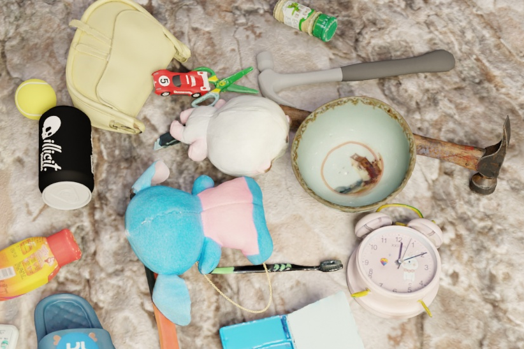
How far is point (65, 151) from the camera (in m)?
0.840
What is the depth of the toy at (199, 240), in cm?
76.1
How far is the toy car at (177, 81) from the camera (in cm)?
92.8
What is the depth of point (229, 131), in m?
0.814
